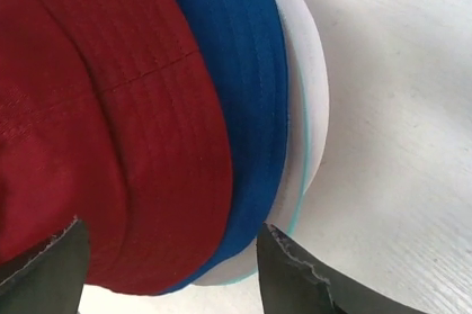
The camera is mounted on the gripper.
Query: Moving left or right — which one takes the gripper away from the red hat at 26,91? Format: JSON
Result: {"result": "right"}
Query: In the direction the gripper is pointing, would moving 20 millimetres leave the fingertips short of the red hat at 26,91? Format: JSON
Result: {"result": true}
